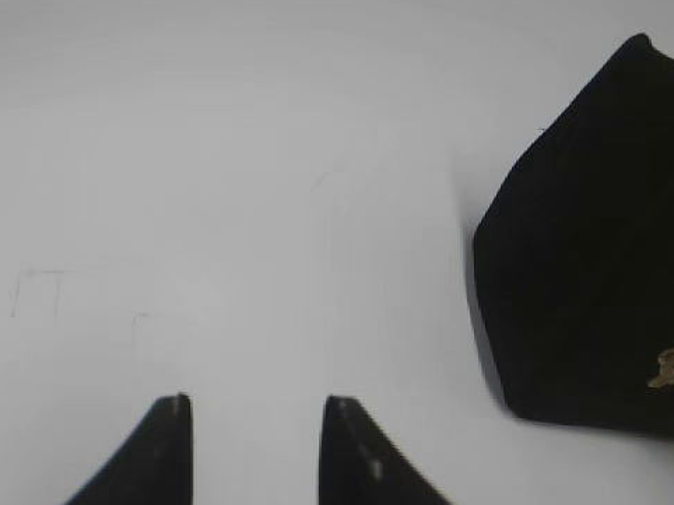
By how much, and which way, is the bag located at (593, 256) off to the side of the gripper?
Answer: 175 mm right
How far should I advance the hand so its fingertips are level with the bag located at (593, 256)?
Answer: 235 mm
